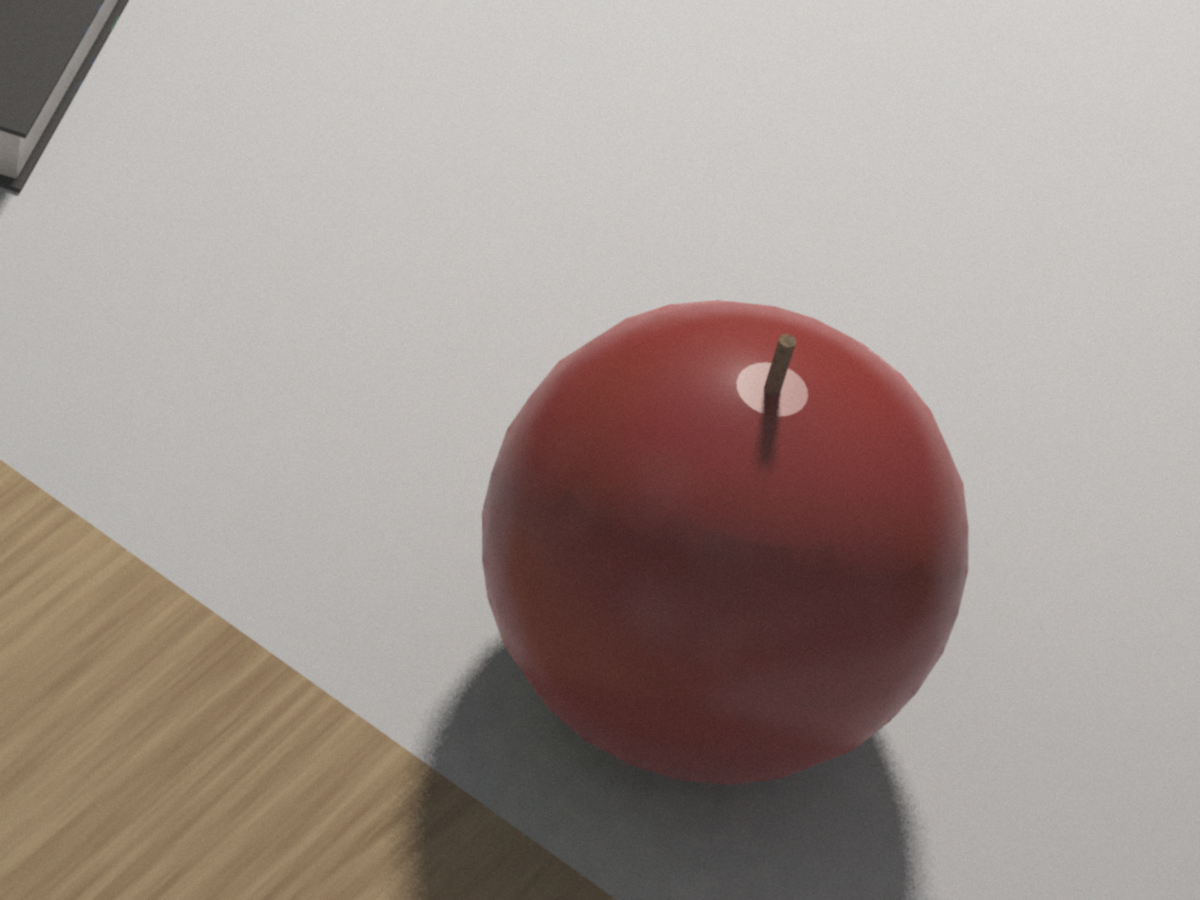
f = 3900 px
the spot at pixel (506, 463) z-depth: 57.2 centimetres
the spot at pixel (1037, 362) depth: 66.9 centimetres
distance from camera to the spot at pixel (976, 729): 61.1 centimetres
the spot at pixel (338, 688) range from camera: 59.4 centimetres
3D distance between the spot at pixel (506, 463) and the spot at pixel (861, 557): 5.6 centimetres
the spot at pixel (68, 154) behind the spot at pixel (251, 867) (depth): 9.2 centimetres
depth reading for the spot at pixel (861, 557): 55.2 centimetres
